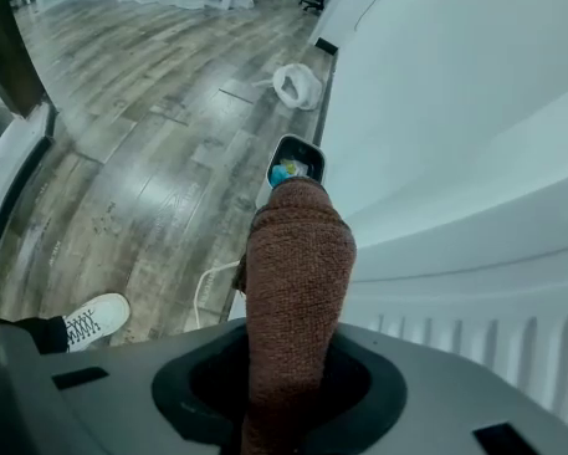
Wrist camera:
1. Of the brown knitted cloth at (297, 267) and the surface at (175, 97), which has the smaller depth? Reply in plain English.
The brown knitted cloth at (297, 267) is closer.
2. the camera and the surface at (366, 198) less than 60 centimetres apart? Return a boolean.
True
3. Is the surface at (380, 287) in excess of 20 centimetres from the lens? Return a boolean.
True
